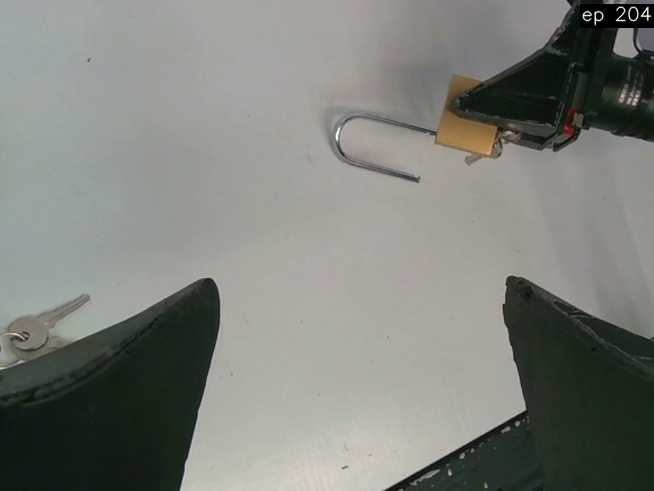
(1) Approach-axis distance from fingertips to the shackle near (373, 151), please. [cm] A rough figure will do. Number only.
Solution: 24
